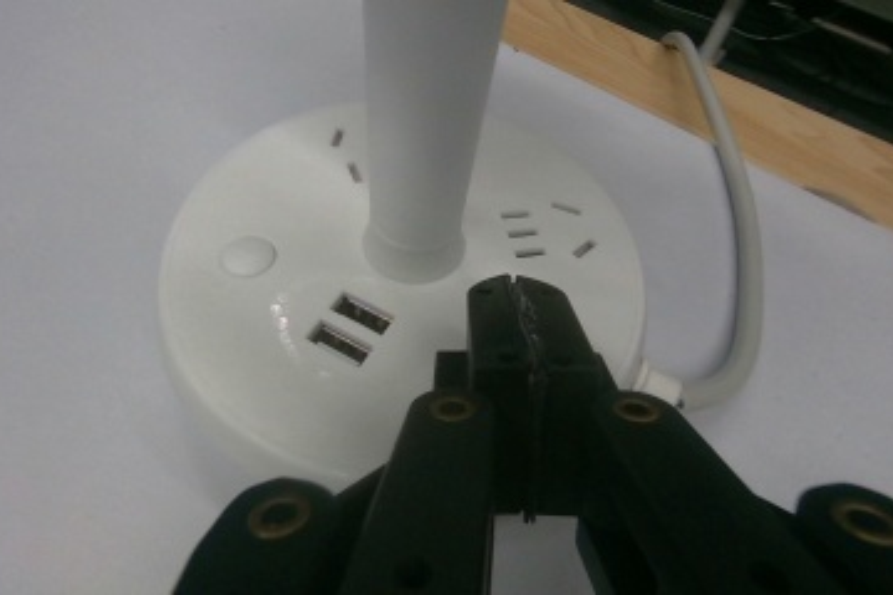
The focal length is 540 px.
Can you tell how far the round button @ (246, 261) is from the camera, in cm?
The depth is 12.3 centimetres.

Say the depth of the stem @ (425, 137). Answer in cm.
I'd say 9.5 centimetres.

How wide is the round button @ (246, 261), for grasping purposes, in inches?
0.4 inches, roughly.

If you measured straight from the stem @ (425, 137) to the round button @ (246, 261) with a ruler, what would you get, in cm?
About 5.5 centimetres, straight-line.

